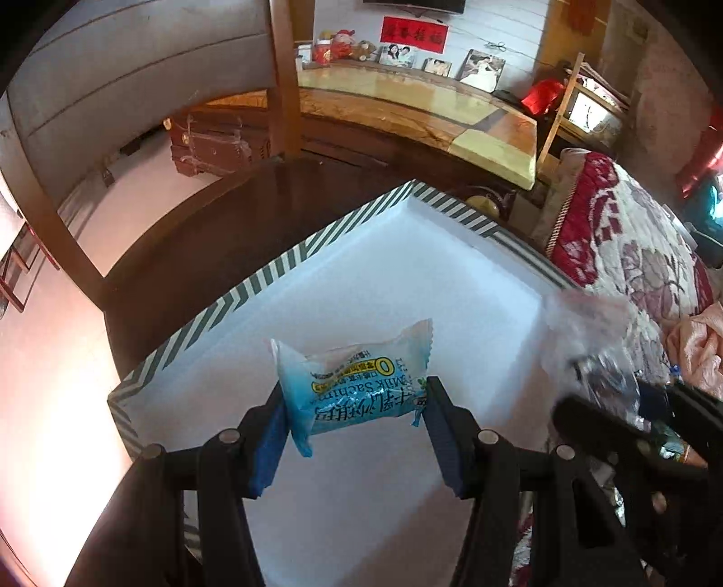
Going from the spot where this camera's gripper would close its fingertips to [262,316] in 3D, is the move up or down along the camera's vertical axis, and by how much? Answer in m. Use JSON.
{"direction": "up", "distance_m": 0.031}

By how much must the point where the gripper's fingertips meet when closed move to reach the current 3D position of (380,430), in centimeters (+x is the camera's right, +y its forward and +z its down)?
(1.4, 2.9, 3.8)

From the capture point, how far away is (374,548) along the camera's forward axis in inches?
4.50

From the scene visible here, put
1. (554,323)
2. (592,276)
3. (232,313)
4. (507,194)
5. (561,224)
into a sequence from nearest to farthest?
(232,313) → (554,323) → (592,276) → (561,224) → (507,194)

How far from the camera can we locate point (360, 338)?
193 millimetres

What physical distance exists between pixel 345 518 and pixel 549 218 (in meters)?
0.515

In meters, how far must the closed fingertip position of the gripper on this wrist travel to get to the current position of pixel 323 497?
0.075

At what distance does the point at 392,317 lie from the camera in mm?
205

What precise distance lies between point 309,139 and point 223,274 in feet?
1.743

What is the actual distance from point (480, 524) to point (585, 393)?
6.27 inches

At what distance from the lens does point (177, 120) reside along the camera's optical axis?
0.787 m

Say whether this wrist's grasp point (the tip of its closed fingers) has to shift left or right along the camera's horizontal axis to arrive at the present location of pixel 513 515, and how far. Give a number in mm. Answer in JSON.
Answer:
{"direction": "right", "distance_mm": 36}

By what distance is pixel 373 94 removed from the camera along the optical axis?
0.564m

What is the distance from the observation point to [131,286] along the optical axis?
208 millimetres

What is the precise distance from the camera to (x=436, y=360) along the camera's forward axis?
0.188 metres

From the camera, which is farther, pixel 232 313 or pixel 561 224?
pixel 561 224

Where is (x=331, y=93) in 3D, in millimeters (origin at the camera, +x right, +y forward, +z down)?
(-65, 546, -556)

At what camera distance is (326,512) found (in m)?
0.127

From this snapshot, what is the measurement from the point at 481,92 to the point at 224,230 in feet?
5.487

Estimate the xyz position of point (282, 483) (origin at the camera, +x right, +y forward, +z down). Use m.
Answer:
(-0.044, 0.135, 0.100)

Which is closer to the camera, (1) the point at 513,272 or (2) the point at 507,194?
(1) the point at 513,272

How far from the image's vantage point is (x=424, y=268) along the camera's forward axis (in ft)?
0.765

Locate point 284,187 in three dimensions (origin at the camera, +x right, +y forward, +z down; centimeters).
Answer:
(-8.7, 30.1, -14.8)

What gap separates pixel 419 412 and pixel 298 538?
10.5cm

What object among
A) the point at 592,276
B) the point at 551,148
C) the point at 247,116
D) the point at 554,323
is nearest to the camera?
the point at 554,323

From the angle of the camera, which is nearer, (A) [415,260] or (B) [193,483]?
(B) [193,483]

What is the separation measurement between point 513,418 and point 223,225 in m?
0.316
